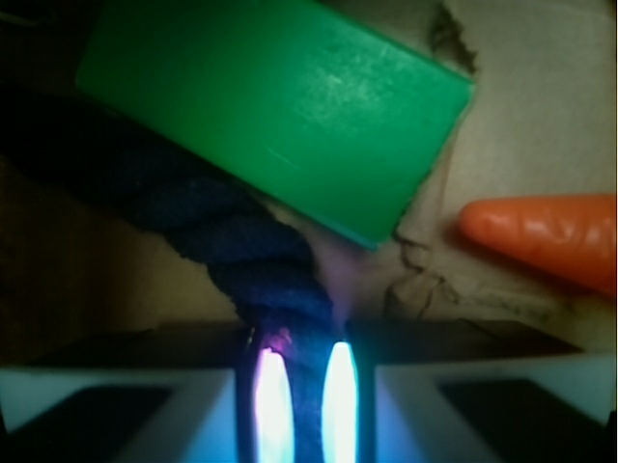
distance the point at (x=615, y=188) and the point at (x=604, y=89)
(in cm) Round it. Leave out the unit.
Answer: 2
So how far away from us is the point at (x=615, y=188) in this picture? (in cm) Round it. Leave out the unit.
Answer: 6
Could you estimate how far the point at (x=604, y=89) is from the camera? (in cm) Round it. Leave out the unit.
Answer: 6
